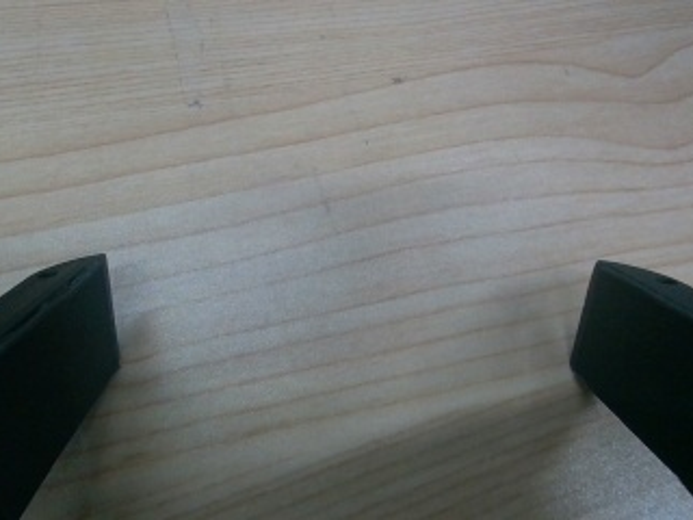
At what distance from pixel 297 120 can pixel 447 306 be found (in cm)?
6.2

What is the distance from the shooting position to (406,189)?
119 millimetres

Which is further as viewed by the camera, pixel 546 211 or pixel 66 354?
pixel 546 211

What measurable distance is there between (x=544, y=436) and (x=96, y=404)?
0.091 metres

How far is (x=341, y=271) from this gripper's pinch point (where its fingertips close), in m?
0.007

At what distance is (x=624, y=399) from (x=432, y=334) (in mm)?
36

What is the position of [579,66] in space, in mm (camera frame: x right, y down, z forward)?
(67, -56, 142)

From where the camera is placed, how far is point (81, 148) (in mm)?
115

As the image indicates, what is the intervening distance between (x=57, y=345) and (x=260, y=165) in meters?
0.068

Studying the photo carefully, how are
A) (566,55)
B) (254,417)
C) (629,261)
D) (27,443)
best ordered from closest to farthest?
1. (27,443)
2. (254,417)
3. (629,261)
4. (566,55)

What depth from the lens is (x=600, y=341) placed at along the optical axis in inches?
3.38

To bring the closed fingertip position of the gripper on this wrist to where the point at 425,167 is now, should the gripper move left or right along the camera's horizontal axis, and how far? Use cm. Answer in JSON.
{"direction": "right", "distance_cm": 2.1}

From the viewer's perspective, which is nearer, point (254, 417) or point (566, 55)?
point (254, 417)

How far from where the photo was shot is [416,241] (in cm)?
11.3

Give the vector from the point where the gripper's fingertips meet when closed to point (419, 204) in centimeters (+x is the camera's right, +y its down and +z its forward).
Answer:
(1.9, -2.1, 0.4)

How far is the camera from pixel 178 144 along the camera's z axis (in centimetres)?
11.8

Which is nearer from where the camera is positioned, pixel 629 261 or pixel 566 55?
pixel 629 261

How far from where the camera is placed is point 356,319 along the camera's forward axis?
104 millimetres

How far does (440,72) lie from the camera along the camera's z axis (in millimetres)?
136

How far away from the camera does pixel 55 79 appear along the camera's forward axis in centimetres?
12.3

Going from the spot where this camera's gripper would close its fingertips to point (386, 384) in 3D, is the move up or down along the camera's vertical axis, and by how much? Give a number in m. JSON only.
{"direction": "down", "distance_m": 0.018}

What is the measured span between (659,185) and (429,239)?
0.206 ft

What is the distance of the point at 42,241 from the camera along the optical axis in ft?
0.341

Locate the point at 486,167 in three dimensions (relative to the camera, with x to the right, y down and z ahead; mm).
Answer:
(35, -24, 124)

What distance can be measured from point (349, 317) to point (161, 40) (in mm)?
99

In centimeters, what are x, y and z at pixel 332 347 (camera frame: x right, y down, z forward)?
(-0.3, 1.9, 10.1)

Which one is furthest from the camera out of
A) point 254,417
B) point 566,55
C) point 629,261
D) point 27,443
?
point 566,55
